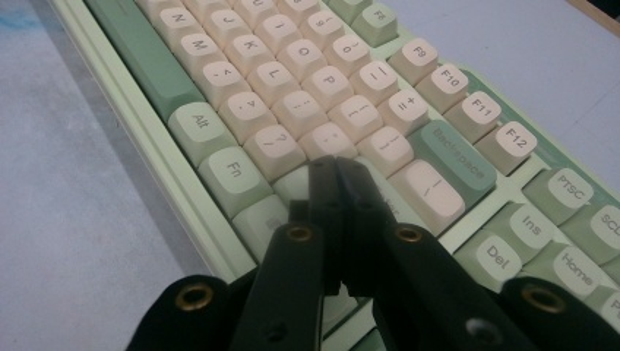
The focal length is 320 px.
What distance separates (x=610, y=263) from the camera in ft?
0.386

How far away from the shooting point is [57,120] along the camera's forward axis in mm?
134

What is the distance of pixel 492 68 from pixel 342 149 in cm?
16.7

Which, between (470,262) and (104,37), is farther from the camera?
(104,37)

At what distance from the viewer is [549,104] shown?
0.214 meters

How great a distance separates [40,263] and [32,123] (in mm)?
62

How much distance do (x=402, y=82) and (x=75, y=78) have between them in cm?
15.2

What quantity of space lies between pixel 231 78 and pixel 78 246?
0.083 meters

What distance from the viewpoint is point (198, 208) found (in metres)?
0.107

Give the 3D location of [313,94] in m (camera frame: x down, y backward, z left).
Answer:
(-0.034, -0.134, -0.002)

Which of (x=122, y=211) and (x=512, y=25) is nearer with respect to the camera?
(x=122, y=211)

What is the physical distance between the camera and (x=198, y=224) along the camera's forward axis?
0.105 m

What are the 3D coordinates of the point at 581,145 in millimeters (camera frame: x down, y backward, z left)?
(-19, -199, -172)

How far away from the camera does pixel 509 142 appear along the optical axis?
0.423ft

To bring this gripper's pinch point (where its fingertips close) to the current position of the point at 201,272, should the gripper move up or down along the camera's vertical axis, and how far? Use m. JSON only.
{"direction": "down", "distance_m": 0.029}

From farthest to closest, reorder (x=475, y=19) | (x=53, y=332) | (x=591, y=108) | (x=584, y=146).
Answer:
(x=475, y=19), (x=591, y=108), (x=584, y=146), (x=53, y=332)

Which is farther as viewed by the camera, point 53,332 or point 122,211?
point 122,211

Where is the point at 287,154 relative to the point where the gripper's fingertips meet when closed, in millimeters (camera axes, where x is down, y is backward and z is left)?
(-14, -1, 17)

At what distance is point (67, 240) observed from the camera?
11.2 cm

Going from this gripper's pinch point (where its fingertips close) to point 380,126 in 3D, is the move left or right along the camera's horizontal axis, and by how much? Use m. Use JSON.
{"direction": "right", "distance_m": 0.021}

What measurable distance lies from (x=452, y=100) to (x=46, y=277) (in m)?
0.169

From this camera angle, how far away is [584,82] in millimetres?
236

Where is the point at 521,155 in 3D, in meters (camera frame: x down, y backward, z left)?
(-0.008, -0.127, -0.085)

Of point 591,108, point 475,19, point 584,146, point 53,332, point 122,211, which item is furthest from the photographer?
point 475,19

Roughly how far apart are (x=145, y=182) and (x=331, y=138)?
0.253 feet

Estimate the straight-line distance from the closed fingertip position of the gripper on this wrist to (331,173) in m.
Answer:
0.022

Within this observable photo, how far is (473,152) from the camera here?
12.5 centimetres
